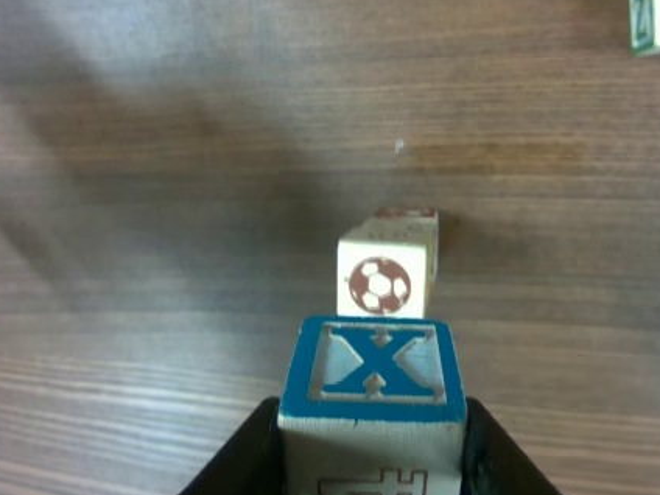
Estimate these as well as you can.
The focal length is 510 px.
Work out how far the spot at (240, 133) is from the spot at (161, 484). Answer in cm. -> 23.2 cm
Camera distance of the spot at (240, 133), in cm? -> 26.9 cm
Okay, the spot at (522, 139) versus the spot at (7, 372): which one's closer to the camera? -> the spot at (522, 139)
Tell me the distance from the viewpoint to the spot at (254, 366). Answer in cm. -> 29.9 cm
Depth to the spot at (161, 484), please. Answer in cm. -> 33.7 cm
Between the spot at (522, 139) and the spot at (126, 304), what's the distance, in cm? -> 24.2 cm
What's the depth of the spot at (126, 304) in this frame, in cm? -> 31.2 cm
